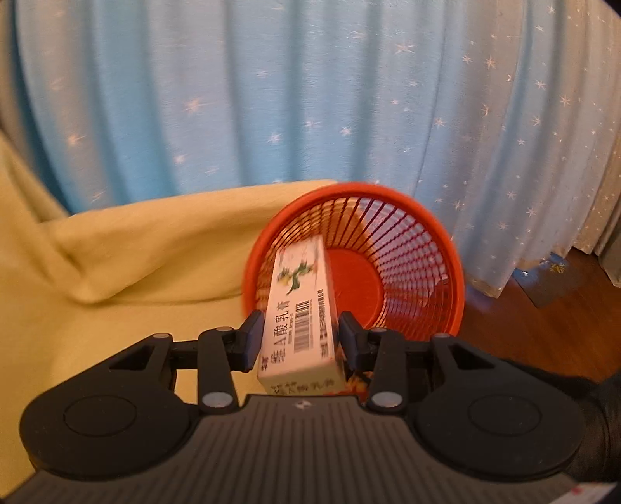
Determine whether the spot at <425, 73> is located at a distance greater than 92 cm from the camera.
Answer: No.
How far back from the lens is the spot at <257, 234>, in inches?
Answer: Approximately 17.1 in.
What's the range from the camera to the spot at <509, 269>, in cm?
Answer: Approximately 86.5 cm.
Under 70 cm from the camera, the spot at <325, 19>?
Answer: Yes.
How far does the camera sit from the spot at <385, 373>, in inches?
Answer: Approximately 2.8 in.
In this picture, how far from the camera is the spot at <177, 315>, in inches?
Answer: Approximately 17.4 in.
